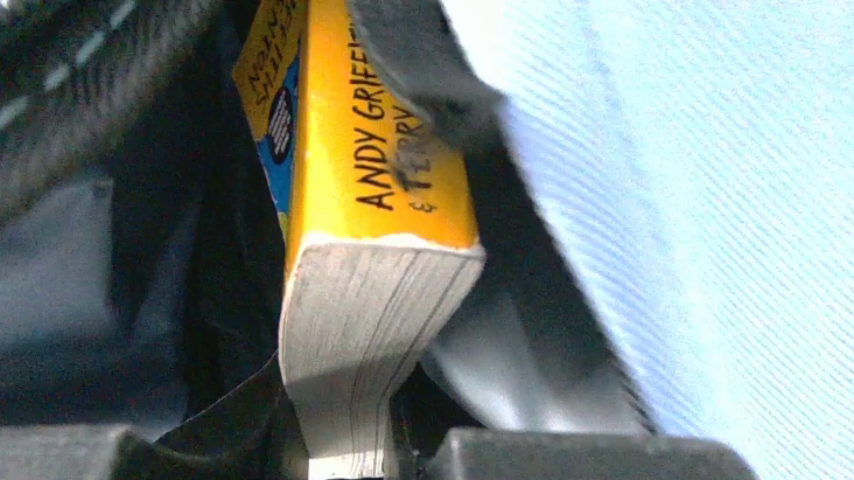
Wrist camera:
(1) sideways offset the yellow paperback @ [370, 210] vs gripper
(in inches)
Solution: right by 0.2 inches
